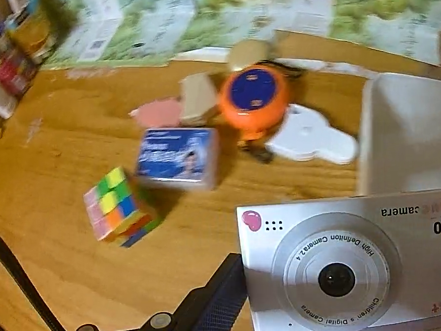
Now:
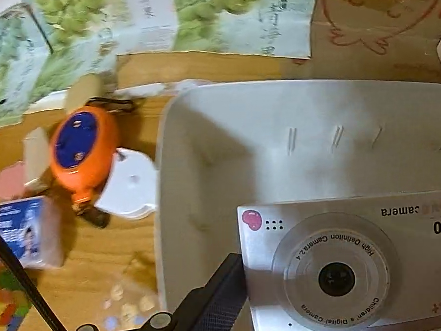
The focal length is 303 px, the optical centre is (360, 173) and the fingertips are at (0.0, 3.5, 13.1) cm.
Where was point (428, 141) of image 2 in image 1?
out of view
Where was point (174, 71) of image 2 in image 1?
[331, 53]
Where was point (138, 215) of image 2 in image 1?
[303, 158]
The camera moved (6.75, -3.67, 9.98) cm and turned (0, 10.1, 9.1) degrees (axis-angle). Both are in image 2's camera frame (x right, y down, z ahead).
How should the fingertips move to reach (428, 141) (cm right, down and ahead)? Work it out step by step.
Same point in image 1: out of view, so can't triangulate
Estimated depth ≈ 28.0 cm
Right of the camera ≈ 6.4 cm
Down from the camera ≈ -3.1 cm
Offset = (right, down, depth) - fingertips = (6.4, -3.1, 28.0) - (0.0, 3.5, 13.1) = (6.4, -6.6, 14.9) cm
Between the fingers? no
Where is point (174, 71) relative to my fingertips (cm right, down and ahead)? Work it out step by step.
Same point in image 1: (331, 53)
Lens distortion: too large to triangulate
Estimated depth ≈ 25.6 cm
Right of the camera ≈ -19.1 cm
Down from the camera ≈ -10.6 cm
Offset = (right, down, depth) - fingertips = (-19.1, -10.6, 25.6) - (0.0, 3.5, 13.1) = (-19.1, -14.1, 12.5) cm
Between the fingers? no
